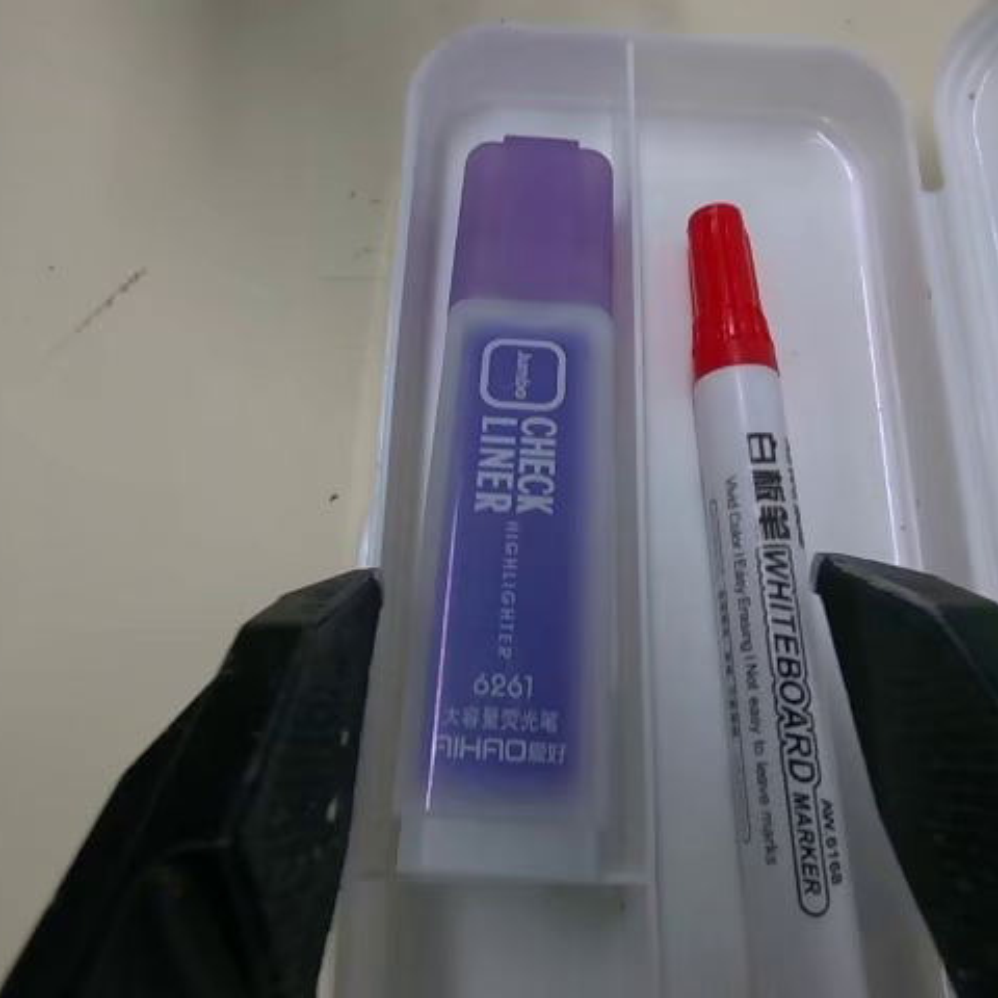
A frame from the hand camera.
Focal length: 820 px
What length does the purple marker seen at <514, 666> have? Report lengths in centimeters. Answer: 11 centimeters
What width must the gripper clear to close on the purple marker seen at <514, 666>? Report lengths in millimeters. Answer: 27 millimeters
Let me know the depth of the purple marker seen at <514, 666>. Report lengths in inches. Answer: 4 inches
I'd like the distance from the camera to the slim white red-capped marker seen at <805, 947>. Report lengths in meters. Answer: 0.10 meters
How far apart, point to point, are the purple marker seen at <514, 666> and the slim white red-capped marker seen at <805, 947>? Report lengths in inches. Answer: 2 inches
